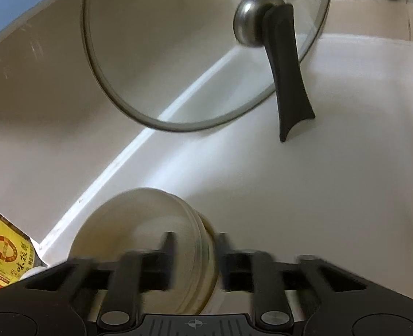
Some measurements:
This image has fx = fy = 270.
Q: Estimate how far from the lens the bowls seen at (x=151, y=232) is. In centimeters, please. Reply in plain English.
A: Looking through the camera, the bowls seen at (x=151, y=232) is about 18.3 centimeters away.
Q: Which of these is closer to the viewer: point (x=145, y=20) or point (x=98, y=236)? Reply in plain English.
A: The nearer to the camera, of point (x=145, y=20) and point (x=98, y=236), is point (x=98, y=236).
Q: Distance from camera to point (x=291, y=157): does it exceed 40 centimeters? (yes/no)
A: no
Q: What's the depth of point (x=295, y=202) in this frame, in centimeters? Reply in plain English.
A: Measured from the camera, point (x=295, y=202) is 26.4 centimeters away.
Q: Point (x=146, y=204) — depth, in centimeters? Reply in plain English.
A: The distance between the lens and point (x=146, y=204) is 18.4 centimeters.
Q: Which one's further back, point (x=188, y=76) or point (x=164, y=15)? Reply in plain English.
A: Ranking point (x=188, y=76) and point (x=164, y=15) by depth, the farther comes out as point (x=188, y=76).
